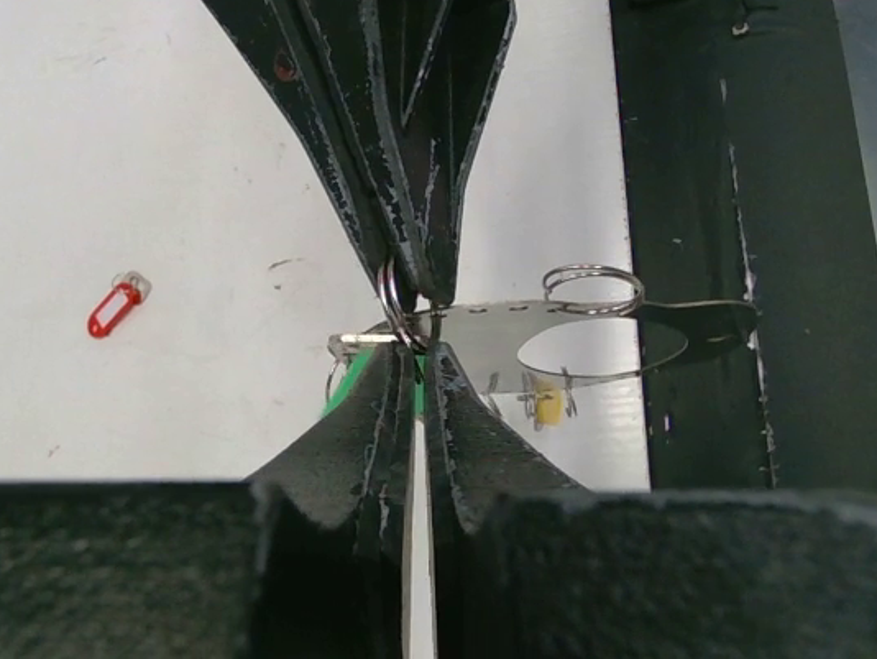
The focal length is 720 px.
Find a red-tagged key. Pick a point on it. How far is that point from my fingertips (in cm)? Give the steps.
Where the fingertips would meet: pixel (420, 361), depth ≈ 14.9 cm
Red-tagged key: pixel (125, 296), depth ≈ 51.7 cm
Forward = object depth - fingertip depth = 51.7 - 14.9 = 36.8 cm
Right of the fingertips ≈ -21.8 cm
Down from the fingertips ≈ -0.1 cm
Distance = √(forward² + right² + down²) = √(36.8² + (-21.8)² + (-0.1)²) = 42.8 cm
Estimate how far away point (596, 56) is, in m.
0.464
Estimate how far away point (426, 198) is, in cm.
14.9
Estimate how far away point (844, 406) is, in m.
0.369
